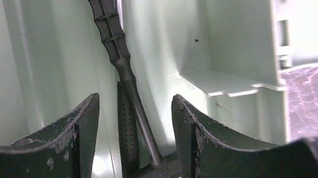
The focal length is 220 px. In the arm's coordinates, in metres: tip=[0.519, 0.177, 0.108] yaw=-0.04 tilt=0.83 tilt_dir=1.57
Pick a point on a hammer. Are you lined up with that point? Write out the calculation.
Hammer: at (111, 9)
Spot straight below the gripper: (140, 85)
Error right in the picture: about -0.024 m
Error up in the picture: about 0.072 m
Picture right, in the arm's axes = (cos(yaw), sin(yaw)) = (cos(-0.04), sin(-0.04)) = (0.999, -0.040)
Picture up, in the arm's axes = (-sin(yaw), cos(yaw)) = (0.040, 0.999)
Move = error right * picture right + error up * picture up = -0.024 * (0.999, -0.040) + 0.072 * (0.040, 0.999) = (-0.021, 0.073) m
Goal = tip + move = (0.519, 0.177) + (-0.021, 0.073) = (0.498, 0.250) m
Length of the move = sqrt((-0.021)^2 + 0.073^2) = 0.076 m
Lined up (within 0.02 m)? 0.076 >= 0.02, so no
